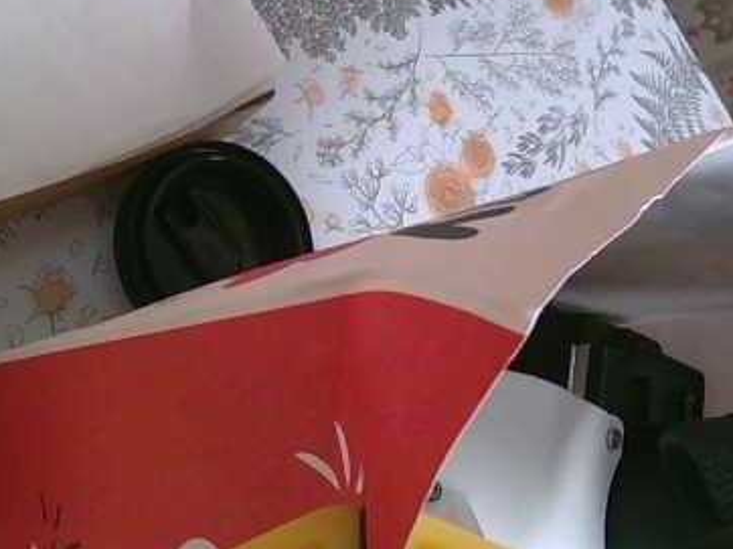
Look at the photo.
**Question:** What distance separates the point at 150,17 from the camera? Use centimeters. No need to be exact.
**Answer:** 32 cm

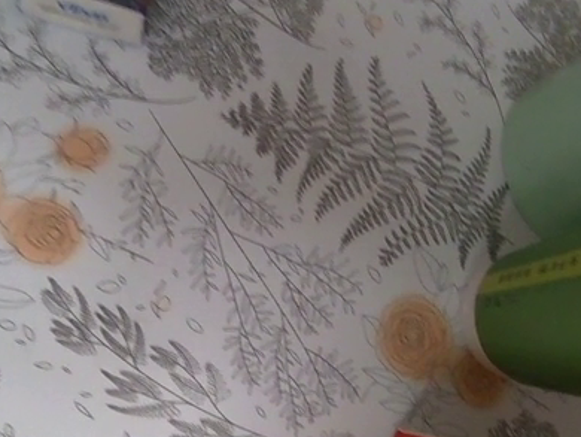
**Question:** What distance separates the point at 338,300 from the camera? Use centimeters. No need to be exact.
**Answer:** 27 cm

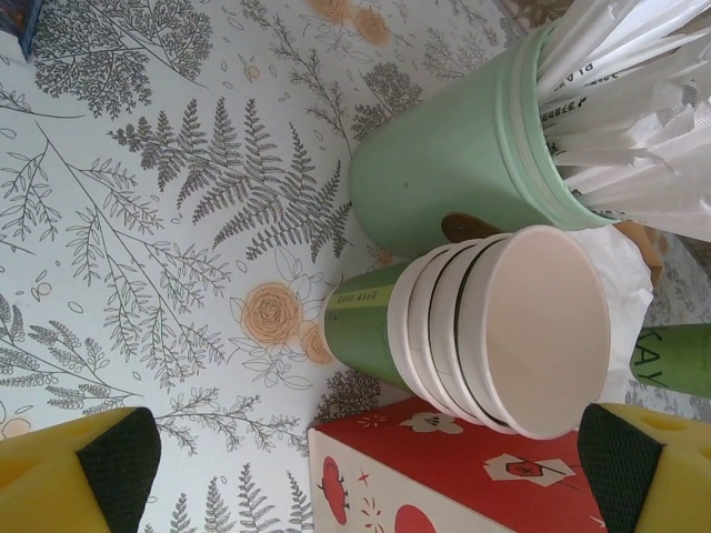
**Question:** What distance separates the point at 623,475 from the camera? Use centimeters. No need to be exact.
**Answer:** 8 cm

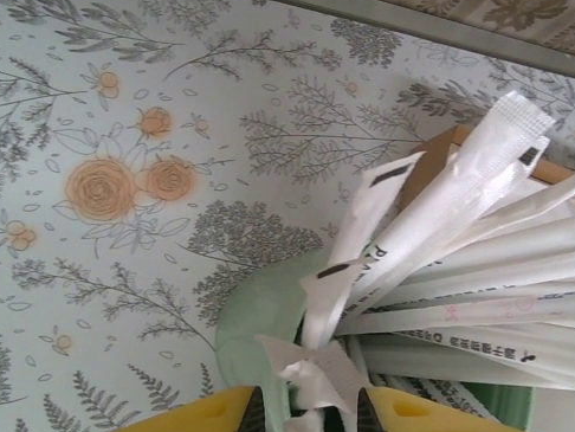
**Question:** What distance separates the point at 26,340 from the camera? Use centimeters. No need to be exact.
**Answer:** 26 cm

